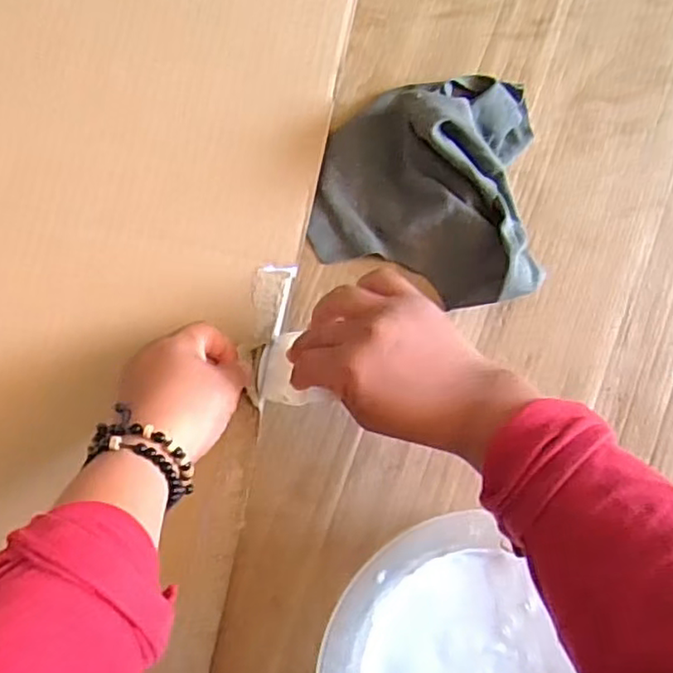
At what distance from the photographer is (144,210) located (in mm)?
472

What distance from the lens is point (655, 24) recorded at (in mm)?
499

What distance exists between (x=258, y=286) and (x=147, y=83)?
17.8 centimetres

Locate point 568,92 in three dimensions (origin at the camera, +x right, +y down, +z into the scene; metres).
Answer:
(0.177, -0.187, 0.491)

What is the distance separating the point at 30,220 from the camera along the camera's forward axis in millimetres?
465

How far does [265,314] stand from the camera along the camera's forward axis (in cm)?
46.2

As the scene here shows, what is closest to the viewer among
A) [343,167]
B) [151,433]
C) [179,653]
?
[151,433]

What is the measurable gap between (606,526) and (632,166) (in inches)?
11.91

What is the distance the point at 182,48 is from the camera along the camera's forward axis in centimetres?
48.9

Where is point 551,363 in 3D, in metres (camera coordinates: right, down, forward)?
(0.157, 0.020, 0.470)

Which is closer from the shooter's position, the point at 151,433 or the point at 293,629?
the point at 151,433

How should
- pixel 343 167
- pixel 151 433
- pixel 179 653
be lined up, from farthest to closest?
pixel 343 167, pixel 179 653, pixel 151 433

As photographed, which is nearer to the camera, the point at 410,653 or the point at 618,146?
the point at 410,653

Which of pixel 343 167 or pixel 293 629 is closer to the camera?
pixel 293 629

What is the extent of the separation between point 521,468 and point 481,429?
0.097 feet

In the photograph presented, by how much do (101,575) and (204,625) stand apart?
0.19 m

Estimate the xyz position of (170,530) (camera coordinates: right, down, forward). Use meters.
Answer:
(-0.111, 0.129, 0.429)

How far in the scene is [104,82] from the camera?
48.1 cm

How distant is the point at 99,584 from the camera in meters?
0.26

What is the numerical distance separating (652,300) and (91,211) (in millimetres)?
417

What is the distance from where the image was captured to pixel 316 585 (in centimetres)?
44.6

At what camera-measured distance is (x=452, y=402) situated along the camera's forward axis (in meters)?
0.35

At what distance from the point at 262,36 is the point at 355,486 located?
1.129 feet
